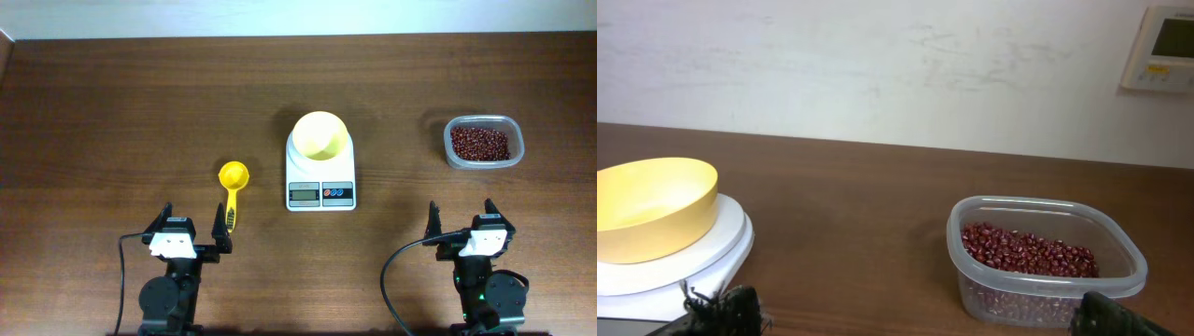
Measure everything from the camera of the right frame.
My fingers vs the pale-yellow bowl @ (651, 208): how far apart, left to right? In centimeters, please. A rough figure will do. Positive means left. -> +27
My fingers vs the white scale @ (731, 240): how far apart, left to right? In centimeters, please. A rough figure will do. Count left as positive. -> +18
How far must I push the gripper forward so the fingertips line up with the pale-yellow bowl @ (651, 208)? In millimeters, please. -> 214
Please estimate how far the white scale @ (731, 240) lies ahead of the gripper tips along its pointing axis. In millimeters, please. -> 188
